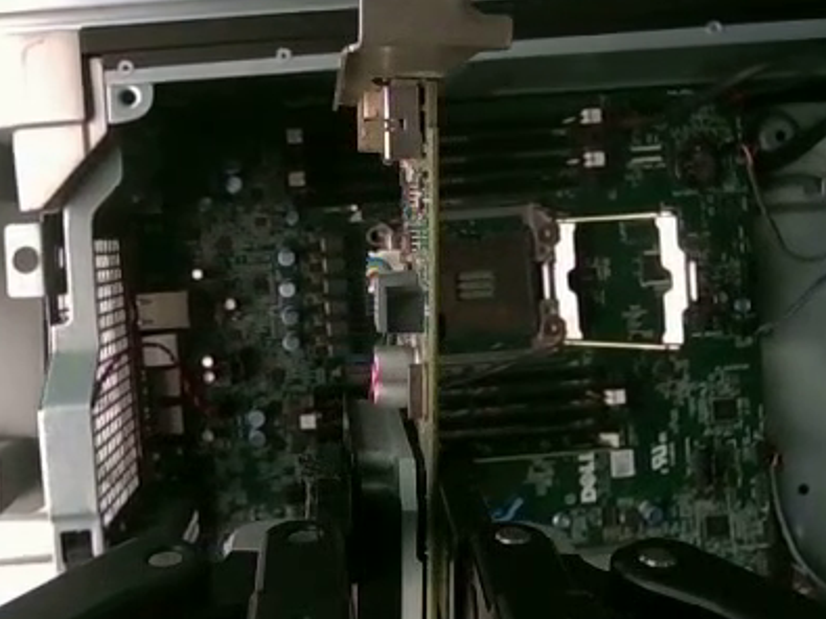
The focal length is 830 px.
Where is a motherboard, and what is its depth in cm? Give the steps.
Position in the image: (597, 367)
Endpoints: (137, 311), (755, 331)
Apparent size = √((755 − 137)² + (331 − 311)²) = 618 px
True size ≈ 30.3 cm
Depth = focal length × true size / apparent size = 830 × 30.3 / 618 = 40.7 cm
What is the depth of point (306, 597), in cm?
9.1
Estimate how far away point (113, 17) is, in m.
0.426
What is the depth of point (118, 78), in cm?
25.9
